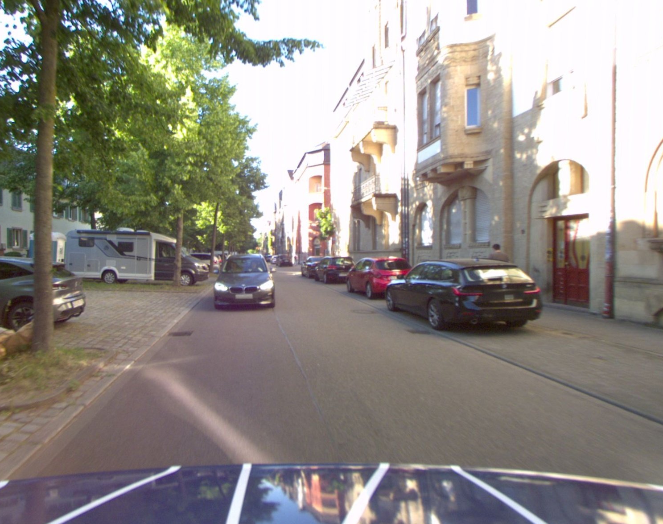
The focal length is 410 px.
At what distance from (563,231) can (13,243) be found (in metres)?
30.1

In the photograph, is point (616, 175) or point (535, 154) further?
point (535, 154)

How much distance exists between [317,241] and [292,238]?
18041 millimetres

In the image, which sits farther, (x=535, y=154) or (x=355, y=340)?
(x=535, y=154)

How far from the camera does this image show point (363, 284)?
50.5 ft

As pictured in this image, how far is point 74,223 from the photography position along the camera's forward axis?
33227 millimetres

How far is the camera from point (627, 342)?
27.1 ft

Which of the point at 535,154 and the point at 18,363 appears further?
the point at 535,154

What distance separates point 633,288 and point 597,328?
1.04 meters

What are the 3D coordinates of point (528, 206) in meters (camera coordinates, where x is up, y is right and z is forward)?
(1.53, 5.19, 12.67)

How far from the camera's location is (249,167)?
28.4 m

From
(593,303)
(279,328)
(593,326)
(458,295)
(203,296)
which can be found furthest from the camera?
(203,296)

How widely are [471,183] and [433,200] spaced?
3543 mm

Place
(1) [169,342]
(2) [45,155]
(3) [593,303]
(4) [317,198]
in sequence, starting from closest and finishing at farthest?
(2) [45,155] → (1) [169,342] → (3) [593,303] → (4) [317,198]

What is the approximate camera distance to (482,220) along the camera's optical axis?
48.8ft

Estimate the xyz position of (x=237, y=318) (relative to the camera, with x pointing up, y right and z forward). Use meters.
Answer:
(-1.51, -2.58, 10.51)

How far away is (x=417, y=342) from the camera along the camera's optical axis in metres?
8.31

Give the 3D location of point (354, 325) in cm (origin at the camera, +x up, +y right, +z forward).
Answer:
(-149, 40, 987)

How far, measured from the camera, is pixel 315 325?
31.2ft

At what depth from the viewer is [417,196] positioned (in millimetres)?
19950

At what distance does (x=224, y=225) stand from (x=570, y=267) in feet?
104

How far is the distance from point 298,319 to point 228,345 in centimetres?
306

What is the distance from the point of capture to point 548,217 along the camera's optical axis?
39.8ft
